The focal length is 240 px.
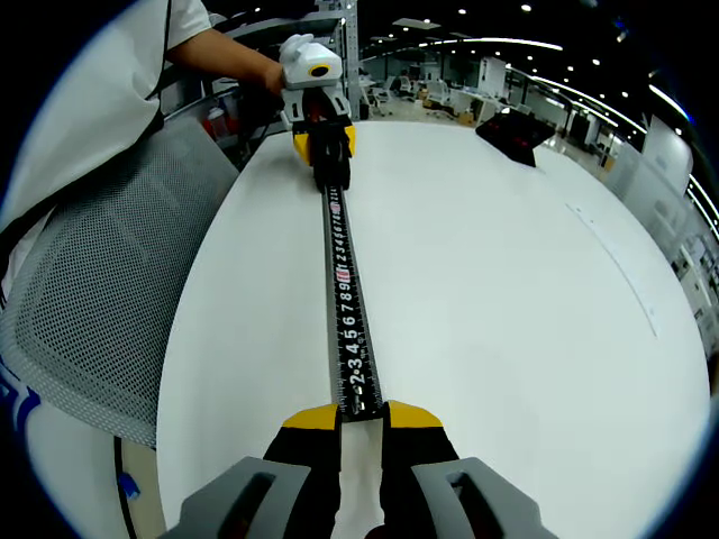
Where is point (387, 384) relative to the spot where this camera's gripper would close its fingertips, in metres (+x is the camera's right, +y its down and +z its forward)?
(0.011, -0.001, 0.011)

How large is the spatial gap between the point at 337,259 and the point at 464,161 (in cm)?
30.2

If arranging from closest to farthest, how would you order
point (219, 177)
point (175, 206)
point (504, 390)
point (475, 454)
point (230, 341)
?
point (475, 454), point (504, 390), point (230, 341), point (175, 206), point (219, 177)

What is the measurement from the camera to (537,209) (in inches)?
9.87

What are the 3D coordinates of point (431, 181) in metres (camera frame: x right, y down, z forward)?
(0.091, -0.136, 0.281)

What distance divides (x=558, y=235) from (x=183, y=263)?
1.553ft

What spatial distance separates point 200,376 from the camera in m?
0.14

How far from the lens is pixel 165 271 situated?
207mm

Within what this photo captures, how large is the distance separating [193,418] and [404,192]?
11.84 inches

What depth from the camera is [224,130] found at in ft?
3.01

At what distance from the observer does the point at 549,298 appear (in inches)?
6.59

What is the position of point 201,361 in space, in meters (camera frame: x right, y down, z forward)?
(-0.121, 0.057, 0.144)

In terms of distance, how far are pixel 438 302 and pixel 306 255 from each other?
11.8 cm

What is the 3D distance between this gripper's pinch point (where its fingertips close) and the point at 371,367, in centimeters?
1.7

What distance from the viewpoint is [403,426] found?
0.272ft

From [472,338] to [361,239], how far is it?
127 mm

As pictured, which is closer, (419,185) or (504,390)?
(504,390)

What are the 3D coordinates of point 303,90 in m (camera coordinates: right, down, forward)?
(-0.086, -0.288, 0.255)

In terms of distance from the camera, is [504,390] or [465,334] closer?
[504,390]

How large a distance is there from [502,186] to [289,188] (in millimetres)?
300

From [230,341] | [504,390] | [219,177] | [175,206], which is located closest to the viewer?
[504,390]

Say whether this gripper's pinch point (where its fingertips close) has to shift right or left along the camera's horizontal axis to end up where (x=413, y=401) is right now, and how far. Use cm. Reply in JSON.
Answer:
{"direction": "right", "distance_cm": 2.7}

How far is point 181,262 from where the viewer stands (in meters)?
0.23

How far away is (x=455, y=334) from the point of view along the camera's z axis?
0.507 feet

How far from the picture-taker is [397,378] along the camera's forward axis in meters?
0.14

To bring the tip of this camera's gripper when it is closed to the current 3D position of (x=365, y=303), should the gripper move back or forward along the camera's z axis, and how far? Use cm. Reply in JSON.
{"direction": "forward", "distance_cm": 4.7}

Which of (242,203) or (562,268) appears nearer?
(562,268)
